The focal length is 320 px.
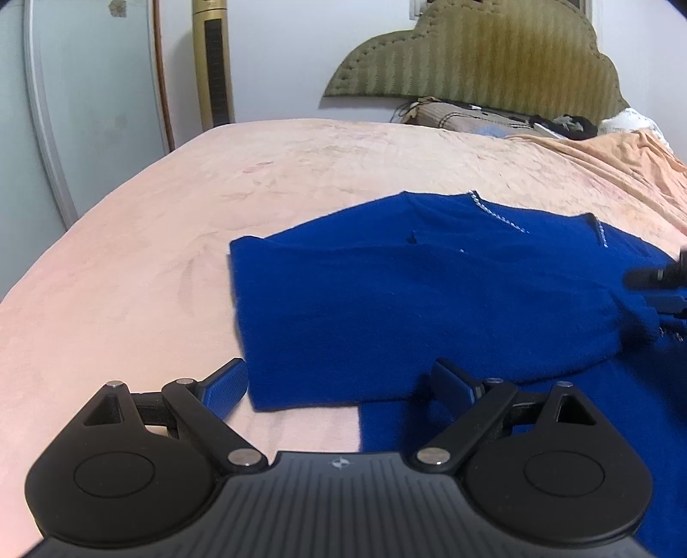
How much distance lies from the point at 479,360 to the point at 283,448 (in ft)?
0.382

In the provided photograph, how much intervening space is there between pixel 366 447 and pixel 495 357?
3.64 inches

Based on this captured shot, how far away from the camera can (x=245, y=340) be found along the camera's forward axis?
172 mm

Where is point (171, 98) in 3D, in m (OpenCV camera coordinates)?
(-0.765, -0.842, 1.124)

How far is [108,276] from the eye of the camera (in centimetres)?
22.7

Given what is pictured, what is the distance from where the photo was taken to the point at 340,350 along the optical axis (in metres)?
0.171

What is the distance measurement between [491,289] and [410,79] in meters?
1.326

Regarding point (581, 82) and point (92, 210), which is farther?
point (581, 82)

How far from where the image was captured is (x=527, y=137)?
627 mm

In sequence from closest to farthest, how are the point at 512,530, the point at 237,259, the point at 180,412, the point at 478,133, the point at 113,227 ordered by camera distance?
the point at 512,530
the point at 180,412
the point at 237,259
the point at 113,227
the point at 478,133

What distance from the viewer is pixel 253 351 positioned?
0.167 m

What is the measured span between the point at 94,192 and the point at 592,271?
1.150m

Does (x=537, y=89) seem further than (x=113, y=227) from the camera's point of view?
Yes

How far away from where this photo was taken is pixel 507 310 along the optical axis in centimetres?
19.8

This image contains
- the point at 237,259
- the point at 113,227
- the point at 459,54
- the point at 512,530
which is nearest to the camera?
the point at 512,530

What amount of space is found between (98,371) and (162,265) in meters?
0.110

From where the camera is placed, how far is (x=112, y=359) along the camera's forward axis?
0.163 m

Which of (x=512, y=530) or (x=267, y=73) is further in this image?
(x=267, y=73)

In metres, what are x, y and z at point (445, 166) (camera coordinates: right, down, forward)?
(0.151, -0.171, 0.425)

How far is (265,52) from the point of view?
41.84 inches

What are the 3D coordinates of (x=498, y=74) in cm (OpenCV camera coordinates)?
(74.5, -99.5, 114.3)

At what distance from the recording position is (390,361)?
16.8 centimetres

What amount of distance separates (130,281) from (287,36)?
131.1cm
